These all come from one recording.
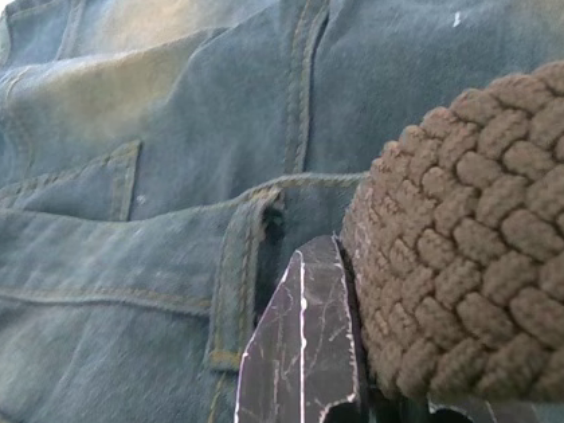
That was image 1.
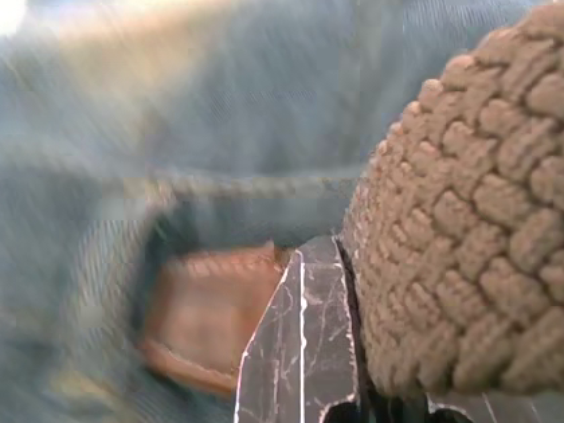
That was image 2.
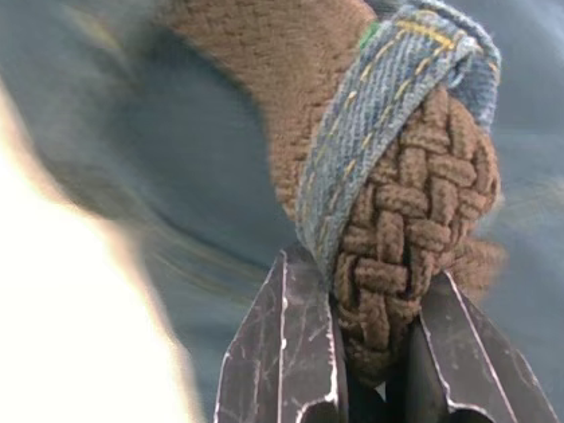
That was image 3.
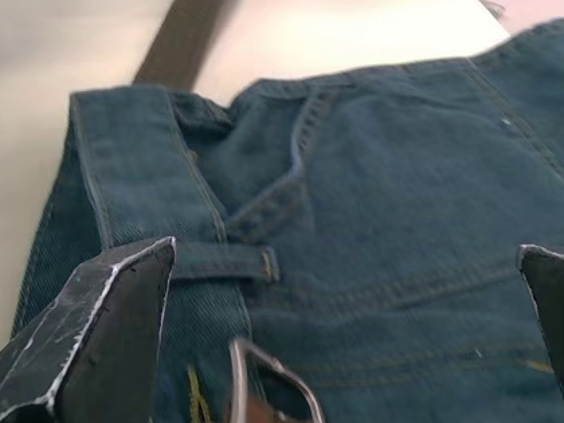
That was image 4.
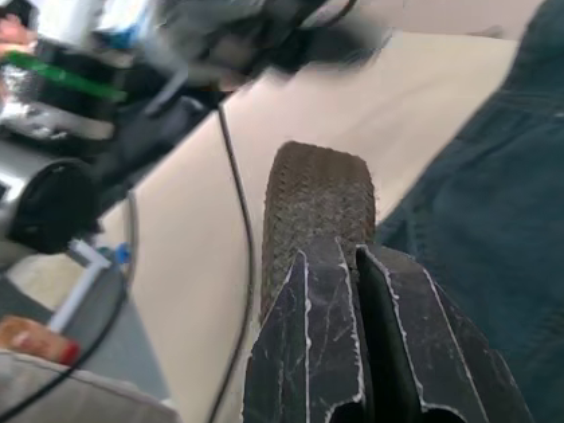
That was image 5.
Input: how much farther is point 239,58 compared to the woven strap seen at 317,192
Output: Approximately 15.2 cm.
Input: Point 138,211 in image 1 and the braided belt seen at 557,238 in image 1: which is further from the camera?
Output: Point 138,211 in image 1, by depth.
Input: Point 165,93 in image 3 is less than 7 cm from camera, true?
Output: No
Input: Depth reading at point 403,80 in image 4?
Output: Roughly 29.8 cm.
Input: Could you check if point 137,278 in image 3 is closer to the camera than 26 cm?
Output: Yes
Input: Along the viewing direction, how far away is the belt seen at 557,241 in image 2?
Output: Around 5.3 cm.
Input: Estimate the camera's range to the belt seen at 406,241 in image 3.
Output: I'd say 6.5 cm.
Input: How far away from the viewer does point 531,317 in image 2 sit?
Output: Approximately 5.4 cm.
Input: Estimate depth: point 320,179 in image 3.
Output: Somewhere near 6.9 cm.
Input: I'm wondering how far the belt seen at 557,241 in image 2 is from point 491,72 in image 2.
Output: Estimated: 2.0 cm.
